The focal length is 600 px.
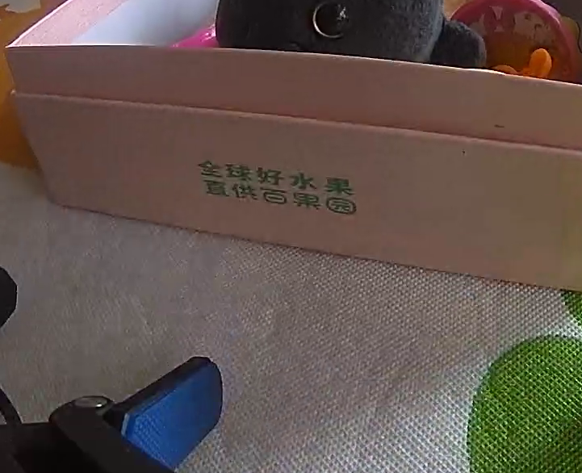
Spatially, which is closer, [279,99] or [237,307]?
[279,99]

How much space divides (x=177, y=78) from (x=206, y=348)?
0.255ft

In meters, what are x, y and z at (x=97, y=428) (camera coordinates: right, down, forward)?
(-0.031, 0.029, 0.088)

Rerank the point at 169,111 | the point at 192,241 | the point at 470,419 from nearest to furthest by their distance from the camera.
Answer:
the point at 470,419, the point at 169,111, the point at 192,241

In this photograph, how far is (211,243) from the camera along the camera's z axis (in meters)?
0.21

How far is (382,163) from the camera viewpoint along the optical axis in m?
0.16

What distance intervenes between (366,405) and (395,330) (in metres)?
0.03

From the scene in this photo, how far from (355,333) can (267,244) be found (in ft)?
0.16

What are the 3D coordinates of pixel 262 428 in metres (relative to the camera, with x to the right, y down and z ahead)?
(-0.009, 0.051, 0.156)

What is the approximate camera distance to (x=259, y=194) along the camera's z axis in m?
0.19

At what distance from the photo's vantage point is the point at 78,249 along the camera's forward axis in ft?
0.71

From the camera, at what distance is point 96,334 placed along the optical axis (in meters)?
0.19

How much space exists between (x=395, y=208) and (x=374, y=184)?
1.0 cm

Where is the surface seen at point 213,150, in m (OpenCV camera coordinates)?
(-0.024, -0.026, 0.183)

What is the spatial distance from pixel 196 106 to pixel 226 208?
0.04m

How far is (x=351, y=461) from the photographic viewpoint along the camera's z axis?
14.6 centimetres

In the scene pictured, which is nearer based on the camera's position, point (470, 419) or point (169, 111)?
point (470, 419)

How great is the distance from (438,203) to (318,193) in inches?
1.42

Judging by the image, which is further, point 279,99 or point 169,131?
point 169,131

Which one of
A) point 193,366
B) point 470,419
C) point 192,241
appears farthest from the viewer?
point 192,241

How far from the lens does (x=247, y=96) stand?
16.1cm

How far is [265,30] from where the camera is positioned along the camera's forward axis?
0.605 ft

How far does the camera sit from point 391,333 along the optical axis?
17.1 cm
